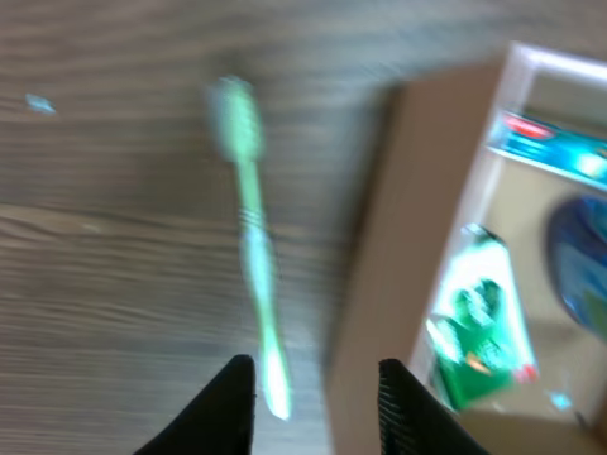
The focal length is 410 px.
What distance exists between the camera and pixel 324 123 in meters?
0.20

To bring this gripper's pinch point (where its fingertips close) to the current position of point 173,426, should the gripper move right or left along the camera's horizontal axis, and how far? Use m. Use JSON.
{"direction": "left", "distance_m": 0.023}

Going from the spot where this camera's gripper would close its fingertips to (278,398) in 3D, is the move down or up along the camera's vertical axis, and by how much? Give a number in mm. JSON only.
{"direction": "down", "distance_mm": 70}

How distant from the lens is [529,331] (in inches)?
9.54

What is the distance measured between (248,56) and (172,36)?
3.5 cm

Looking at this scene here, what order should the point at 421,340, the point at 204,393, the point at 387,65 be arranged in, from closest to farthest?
the point at 204,393 < the point at 421,340 < the point at 387,65

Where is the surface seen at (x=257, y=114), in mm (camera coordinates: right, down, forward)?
(-22, -56, 203)

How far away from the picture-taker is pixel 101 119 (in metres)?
0.20

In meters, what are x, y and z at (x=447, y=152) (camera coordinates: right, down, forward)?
(0.048, -0.025, 0.135)

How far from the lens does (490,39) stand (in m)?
0.20

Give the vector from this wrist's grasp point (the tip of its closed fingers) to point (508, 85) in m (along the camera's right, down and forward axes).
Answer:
(0.051, -0.071, 0.009)

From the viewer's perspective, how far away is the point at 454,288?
0.20 metres

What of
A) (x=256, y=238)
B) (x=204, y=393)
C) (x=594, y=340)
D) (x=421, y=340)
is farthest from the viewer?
(x=594, y=340)

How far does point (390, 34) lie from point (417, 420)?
0.597ft

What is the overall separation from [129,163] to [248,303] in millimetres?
96

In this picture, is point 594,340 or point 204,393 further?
point 594,340

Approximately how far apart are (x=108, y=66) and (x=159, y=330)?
0.454ft

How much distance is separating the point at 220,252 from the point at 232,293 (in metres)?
0.03

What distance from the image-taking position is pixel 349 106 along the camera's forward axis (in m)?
0.20

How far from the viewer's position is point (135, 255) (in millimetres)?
220

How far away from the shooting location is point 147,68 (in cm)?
19.5

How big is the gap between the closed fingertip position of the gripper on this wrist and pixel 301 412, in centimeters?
17.6

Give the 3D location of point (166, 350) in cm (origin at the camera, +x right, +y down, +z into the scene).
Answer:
(-7.8, 7.0, 23.6)

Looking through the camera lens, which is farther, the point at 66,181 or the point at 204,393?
the point at 66,181

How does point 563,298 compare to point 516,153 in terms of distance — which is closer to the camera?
point 516,153

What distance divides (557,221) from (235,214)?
0.570ft

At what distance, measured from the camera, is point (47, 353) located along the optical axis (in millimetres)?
232
